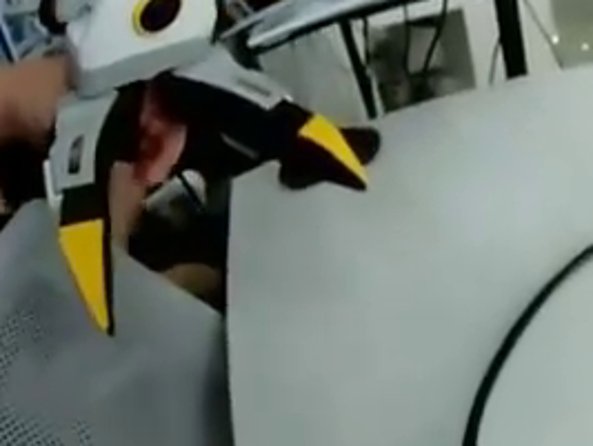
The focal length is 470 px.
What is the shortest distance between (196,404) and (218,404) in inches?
0.66

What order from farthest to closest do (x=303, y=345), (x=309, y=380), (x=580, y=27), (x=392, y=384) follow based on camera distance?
(x=580, y=27) > (x=303, y=345) > (x=309, y=380) > (x=392, y=384)

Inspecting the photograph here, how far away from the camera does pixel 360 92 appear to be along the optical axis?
60.86 inches

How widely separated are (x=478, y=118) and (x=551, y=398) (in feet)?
1.085

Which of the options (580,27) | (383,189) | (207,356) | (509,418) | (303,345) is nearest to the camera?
(509,418)

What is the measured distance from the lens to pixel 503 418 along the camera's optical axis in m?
0.181

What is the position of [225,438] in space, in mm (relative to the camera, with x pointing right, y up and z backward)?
(-50, -125, -266)

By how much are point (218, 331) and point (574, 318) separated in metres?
0.239

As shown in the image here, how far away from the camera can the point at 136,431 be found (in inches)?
9.33

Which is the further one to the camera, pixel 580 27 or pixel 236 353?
pixel 580 27

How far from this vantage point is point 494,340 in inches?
8.63

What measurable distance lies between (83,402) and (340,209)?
0.798 ft

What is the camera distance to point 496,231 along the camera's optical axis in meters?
0.289

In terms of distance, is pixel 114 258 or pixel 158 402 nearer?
pixel 158 402

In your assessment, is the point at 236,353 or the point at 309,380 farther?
the point at 236,353

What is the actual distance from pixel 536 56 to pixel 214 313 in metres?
2.000

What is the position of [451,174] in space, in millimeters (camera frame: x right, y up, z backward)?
(122, 42, -368)

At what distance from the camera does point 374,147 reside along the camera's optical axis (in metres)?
0.434

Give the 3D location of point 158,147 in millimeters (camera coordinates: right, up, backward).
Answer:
(-84, 48, -273)

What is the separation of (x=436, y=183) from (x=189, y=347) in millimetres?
222

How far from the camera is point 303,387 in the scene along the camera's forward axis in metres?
0.250

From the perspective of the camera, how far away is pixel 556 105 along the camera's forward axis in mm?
420

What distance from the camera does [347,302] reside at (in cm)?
28.9
